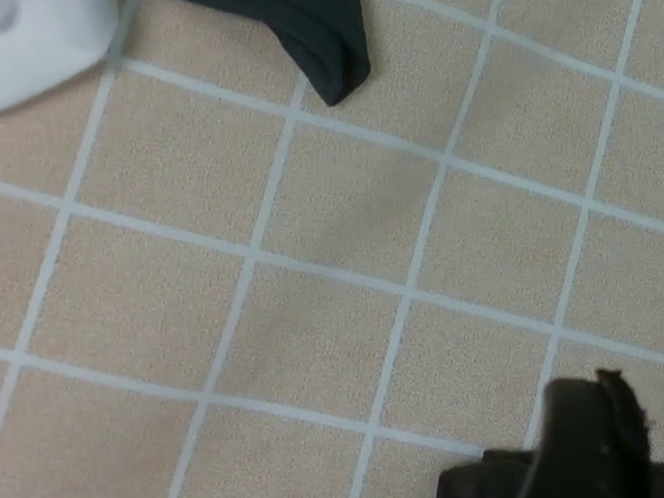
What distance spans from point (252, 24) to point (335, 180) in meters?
0.05

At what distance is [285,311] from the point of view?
0.963 feet

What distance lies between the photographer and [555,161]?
30.9 centimetres

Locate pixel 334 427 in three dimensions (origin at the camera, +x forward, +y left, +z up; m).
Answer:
(0.298, -0.001, -0.049)

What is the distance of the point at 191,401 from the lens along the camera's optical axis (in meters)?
0.29

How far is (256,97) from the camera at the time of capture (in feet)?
0.95

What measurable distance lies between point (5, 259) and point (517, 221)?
0.450ft

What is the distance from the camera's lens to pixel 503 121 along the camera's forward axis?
305 mm

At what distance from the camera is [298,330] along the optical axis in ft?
0.97

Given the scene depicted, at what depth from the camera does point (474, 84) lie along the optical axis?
0.30 m

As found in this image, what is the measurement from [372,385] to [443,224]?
0.161ft

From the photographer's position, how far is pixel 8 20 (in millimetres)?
266

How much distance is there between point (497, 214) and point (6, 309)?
0.434 feet

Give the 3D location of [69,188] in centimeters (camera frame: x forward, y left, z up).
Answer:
(28.0, 6.6, 1.6)

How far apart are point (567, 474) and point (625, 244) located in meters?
0.23

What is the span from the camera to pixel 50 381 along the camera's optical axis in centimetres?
28.1

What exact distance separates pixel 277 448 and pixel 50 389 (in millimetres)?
60

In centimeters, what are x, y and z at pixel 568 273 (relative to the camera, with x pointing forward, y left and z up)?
(31.1, -7.0, -0.8)
